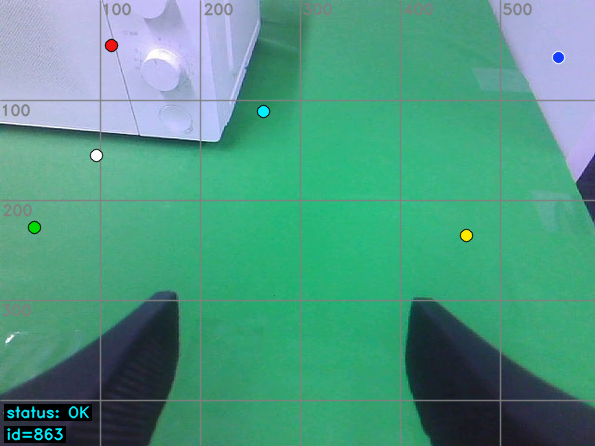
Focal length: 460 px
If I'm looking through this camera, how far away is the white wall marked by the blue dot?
58.8 cm
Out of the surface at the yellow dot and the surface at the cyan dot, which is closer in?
the surface at the yellow dot
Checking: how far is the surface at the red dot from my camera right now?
44.3 cm
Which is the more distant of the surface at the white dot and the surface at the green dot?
the surface at the white dot
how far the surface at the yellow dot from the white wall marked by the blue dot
29.8 cm
